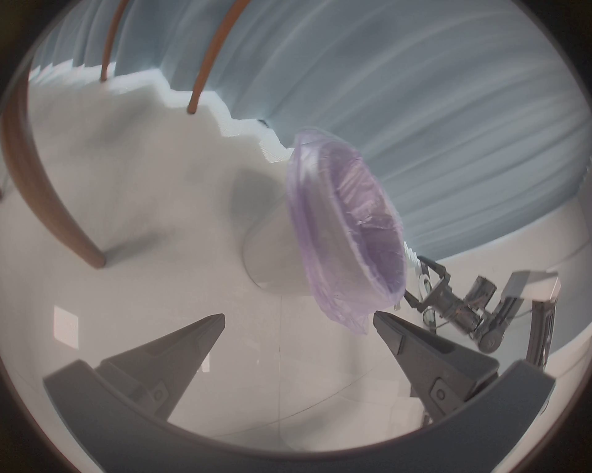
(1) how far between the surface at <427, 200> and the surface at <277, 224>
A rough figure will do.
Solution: 92 centimetres.
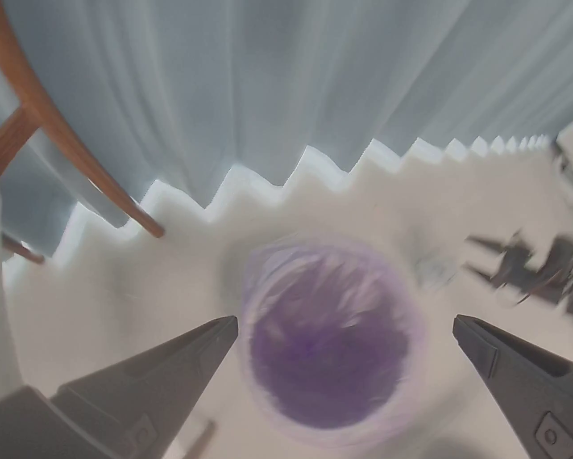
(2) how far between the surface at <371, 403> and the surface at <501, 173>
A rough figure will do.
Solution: 115 centimetres.
